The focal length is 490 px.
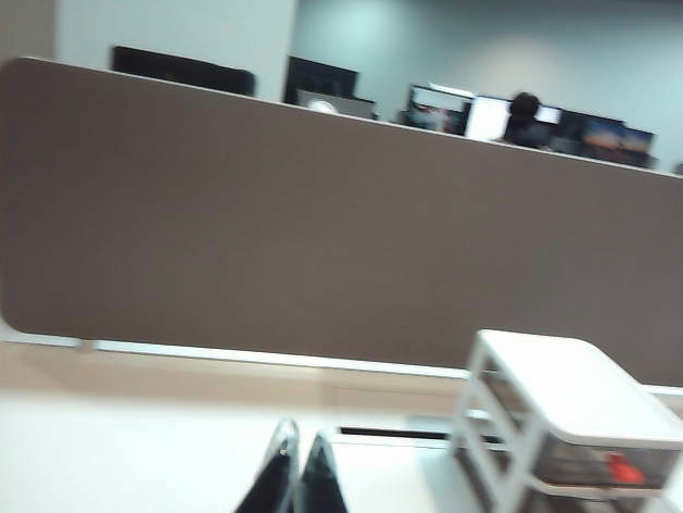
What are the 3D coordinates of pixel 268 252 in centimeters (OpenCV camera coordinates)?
(-8.9, -0.5, 60.5)

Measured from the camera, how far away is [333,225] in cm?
60.2

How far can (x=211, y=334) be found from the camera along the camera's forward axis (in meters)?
0.639

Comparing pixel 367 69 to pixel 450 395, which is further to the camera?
pixel 367 69

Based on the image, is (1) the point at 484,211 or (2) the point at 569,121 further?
(2) the point at 569,121

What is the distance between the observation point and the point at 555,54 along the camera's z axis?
13.548 ft

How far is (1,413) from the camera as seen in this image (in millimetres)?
509

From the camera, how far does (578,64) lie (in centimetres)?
414.9

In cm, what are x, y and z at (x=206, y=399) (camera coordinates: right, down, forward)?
(-15.9, 16.9, 58.6)

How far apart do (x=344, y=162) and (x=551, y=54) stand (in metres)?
4.266

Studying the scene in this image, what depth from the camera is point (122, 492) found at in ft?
1.450

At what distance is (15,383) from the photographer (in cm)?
55.7

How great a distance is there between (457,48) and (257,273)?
160.68 inches

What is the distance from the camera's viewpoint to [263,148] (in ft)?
1.841

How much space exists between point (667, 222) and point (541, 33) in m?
4.067

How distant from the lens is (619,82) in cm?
418.3

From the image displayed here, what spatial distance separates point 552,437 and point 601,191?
0.369 metres

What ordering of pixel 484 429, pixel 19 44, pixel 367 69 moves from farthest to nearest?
1. pixel 367 69
2. pixel 19 44
3. pixel 484 429

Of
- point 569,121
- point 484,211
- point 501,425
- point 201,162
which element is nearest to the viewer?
point 501,425

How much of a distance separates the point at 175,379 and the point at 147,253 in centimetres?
15.9

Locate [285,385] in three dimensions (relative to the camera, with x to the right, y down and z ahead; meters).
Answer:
(-0.073, 0.167, 0.640)

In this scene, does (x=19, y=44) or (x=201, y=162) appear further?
(x=19, y=44)

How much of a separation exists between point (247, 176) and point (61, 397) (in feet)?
1.041
